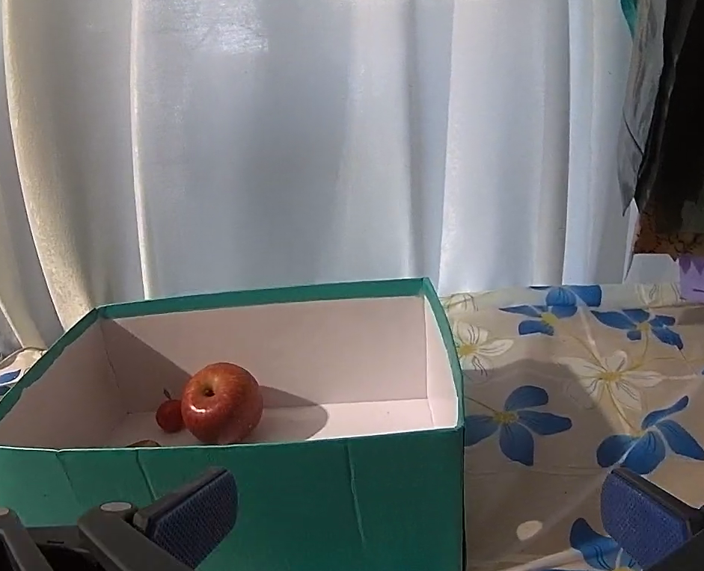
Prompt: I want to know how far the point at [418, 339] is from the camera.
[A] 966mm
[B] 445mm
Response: B

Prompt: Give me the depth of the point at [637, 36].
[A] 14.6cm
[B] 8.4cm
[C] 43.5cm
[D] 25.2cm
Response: C

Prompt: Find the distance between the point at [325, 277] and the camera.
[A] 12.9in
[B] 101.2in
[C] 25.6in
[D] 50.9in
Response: C

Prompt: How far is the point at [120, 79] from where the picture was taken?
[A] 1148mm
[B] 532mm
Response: B

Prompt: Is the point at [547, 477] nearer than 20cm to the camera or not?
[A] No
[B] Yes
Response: A

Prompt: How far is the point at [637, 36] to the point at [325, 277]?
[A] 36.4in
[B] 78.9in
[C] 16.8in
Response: C

